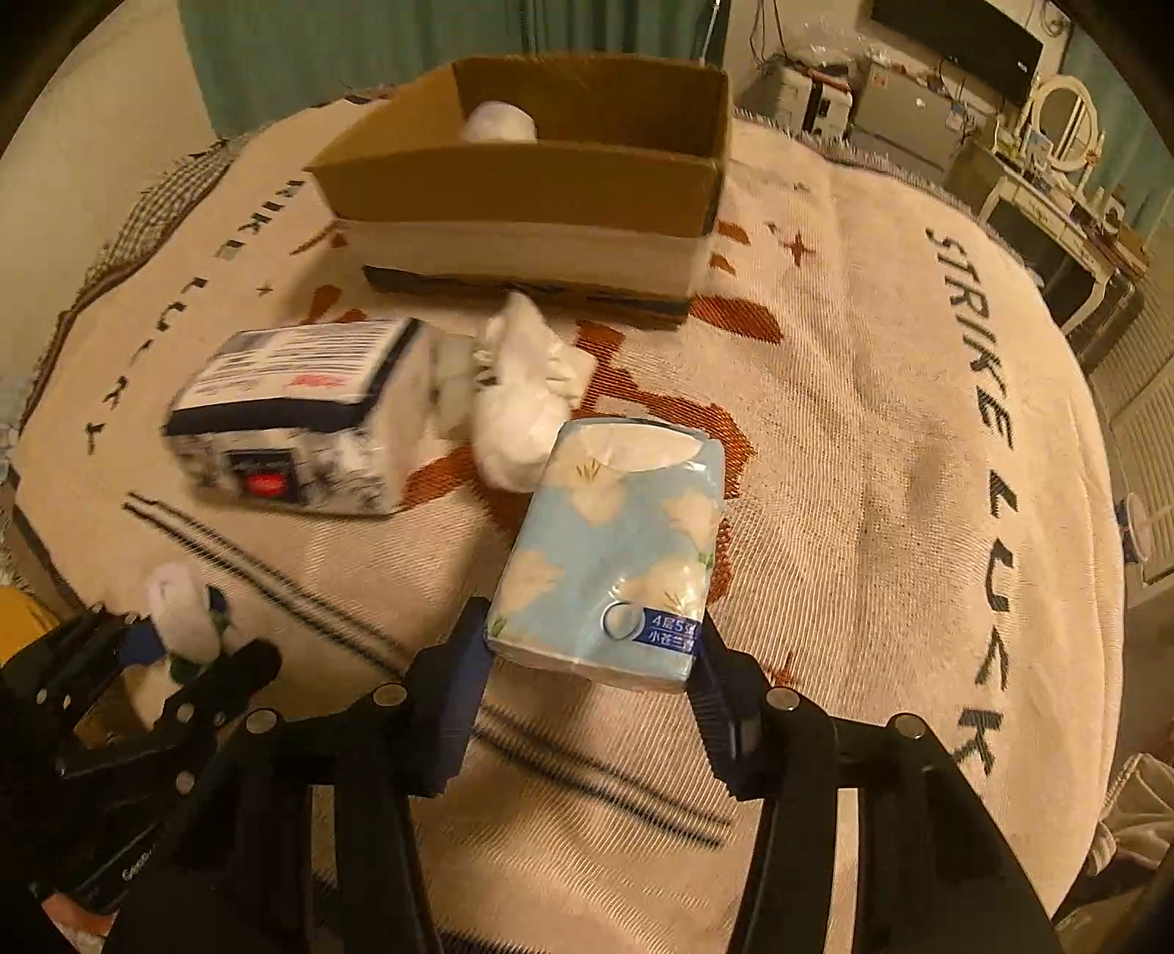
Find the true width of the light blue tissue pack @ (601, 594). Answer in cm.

Best guess: 5 cm.

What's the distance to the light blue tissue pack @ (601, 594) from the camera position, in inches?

It's roughly 4 in from the lens.

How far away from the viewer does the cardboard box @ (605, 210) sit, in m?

Maybe 0.18 m.

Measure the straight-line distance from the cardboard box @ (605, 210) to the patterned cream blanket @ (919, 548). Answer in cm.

Approximately 22 cm.

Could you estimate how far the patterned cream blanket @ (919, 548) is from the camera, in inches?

Close to 7 in.

